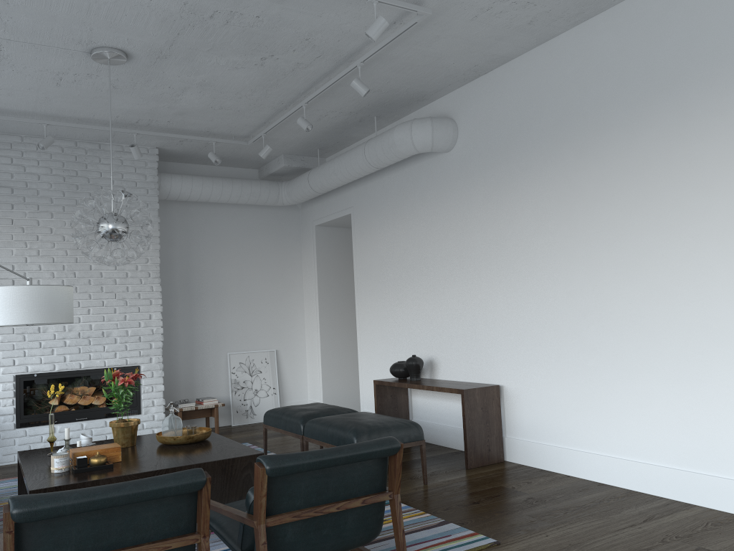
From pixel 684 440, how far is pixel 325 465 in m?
2.50

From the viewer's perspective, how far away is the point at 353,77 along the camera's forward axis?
532cm

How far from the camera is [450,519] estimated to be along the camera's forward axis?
12.4 feet

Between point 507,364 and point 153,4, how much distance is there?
367 centimetres

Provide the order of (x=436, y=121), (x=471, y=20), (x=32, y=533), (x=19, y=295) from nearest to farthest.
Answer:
(x=32, y=533), (x=19, y=295), (x=471, y=20), (x=436, y=121)

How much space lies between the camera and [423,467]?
15.0ft

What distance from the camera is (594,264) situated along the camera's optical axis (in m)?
4.43

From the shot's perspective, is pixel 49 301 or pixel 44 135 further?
pixel 44 135

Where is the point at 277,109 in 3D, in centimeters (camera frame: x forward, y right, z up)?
(600, -84, 157)

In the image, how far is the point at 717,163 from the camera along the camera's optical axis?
3.69m

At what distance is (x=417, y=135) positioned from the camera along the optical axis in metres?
5.64

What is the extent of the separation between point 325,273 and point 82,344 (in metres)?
3.01

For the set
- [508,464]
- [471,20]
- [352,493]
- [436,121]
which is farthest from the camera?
[436,121]

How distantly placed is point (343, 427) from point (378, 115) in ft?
10.6

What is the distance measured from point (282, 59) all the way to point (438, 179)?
6.11ft

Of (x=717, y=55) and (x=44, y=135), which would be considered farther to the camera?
(x=44, y=135)

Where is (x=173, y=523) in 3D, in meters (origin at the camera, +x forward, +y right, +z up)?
(2.30, -0.70, -0.89)

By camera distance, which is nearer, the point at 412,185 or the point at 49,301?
the point at 49,301

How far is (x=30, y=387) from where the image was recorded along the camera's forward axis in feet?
20.4

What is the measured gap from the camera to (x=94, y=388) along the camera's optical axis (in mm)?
6515

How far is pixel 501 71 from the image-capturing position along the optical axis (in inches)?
205

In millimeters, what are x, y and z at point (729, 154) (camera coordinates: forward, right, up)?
(3629, 2069, 690)

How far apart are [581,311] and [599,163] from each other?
1.04 meters
